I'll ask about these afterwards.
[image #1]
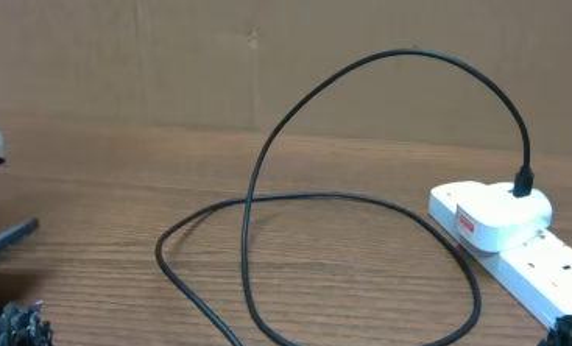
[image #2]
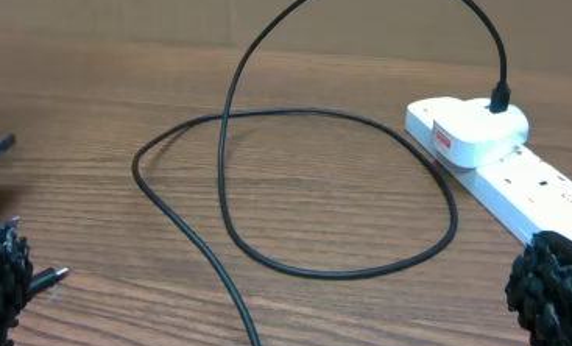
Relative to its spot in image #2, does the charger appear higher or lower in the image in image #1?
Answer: lower
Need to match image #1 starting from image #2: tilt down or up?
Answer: up
